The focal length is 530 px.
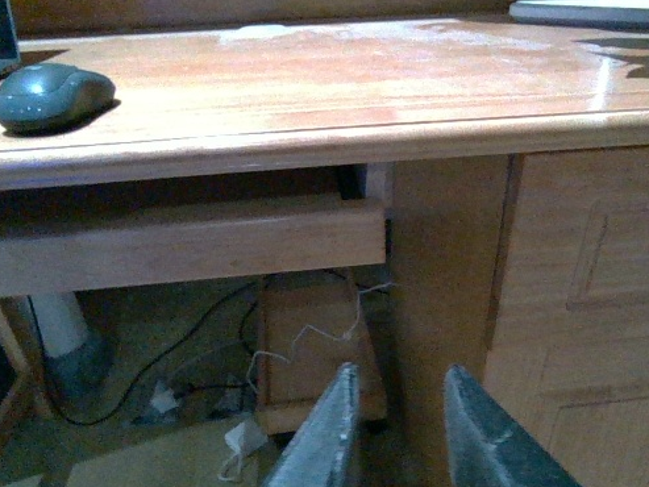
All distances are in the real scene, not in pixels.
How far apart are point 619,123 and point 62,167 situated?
1.170 feet

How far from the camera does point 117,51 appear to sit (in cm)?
62.9

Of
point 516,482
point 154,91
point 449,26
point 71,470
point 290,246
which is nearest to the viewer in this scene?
point 516,482

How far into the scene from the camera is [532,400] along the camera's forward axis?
499mm

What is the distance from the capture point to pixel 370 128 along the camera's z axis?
338 mm

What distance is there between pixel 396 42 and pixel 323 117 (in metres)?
0.287

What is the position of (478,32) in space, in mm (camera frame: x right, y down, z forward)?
(186, -255, 631)

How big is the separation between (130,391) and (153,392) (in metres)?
0.053

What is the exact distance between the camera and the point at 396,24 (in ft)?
2.313

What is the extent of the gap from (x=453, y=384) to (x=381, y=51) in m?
0.518

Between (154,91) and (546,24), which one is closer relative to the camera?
(154,91)

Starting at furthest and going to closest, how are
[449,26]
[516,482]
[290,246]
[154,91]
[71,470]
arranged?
[71,470], [449,26], [154,91], [290,246], [516,482]

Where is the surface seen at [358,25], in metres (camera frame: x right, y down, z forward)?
(0.046, -0.290, 0.709)

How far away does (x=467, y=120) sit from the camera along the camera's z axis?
34.0cm

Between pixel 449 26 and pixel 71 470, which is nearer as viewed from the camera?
pixel 449 26

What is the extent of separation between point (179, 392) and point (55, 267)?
34.77 inches

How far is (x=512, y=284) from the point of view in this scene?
42.0cm

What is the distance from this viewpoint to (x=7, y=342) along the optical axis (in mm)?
1039

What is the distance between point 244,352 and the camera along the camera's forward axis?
50.11 inches

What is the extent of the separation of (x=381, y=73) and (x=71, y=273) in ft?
0.977

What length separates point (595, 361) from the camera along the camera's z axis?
1.560 feet

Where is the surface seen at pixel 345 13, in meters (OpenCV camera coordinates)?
(0.033, -0.345, 0.800)

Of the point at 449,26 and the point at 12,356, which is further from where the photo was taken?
the point at 12,356
